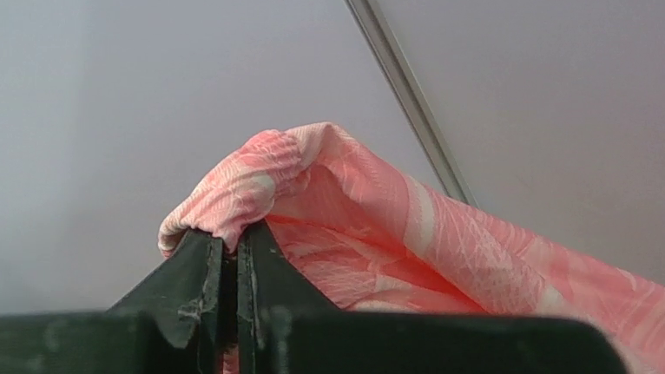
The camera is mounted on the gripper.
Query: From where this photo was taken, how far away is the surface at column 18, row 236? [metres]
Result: 0.727 metres
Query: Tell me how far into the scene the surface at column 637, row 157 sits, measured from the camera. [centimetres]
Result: 53.3 centimetres
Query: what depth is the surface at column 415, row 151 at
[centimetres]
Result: 87.6 centimetres
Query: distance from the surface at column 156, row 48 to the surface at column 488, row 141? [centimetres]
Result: 43.4 centimetres
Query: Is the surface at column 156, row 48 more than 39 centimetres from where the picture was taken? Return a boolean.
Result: True
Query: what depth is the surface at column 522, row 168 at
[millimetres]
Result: 712 millimetres
